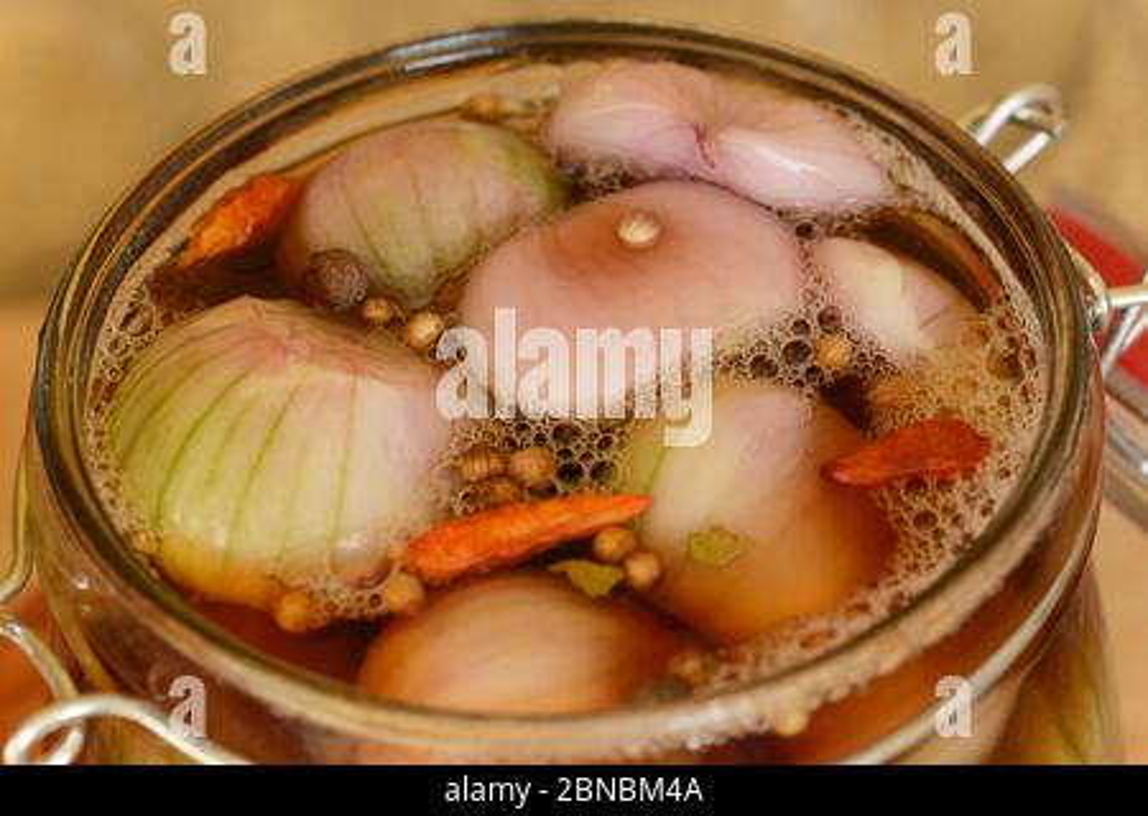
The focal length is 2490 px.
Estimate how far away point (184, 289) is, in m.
0.250
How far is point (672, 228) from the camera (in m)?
0.236
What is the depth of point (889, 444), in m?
0.225
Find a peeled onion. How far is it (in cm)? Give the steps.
Location: (641, 279)
Opposite edges: (463, 297), (797, 251)
Size in pixels = sqrt((797 - 463)**2 + (297 - 251)**2) = 337 px
True size ~ 3.2 cm
Distance = focal length * true size / size in pixels = 2490 * 3.2 / 337 = 23.6 cm
